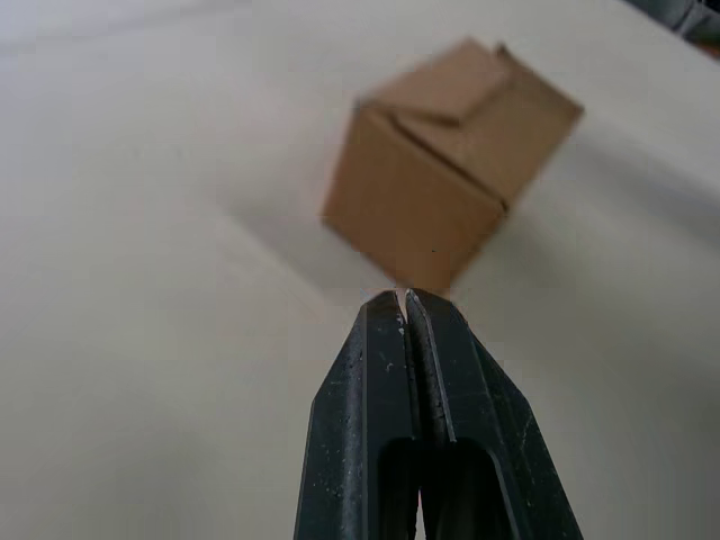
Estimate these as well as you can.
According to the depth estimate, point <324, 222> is 0.196 m from the camera.
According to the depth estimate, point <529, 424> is 0.061 m from the camera.
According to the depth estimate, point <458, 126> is 0.166 m from the camera.
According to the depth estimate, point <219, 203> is 0.187 m from the camera.
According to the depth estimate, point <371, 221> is 0.181 m from the camera.
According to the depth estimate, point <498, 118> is 0.181 m from the camera.
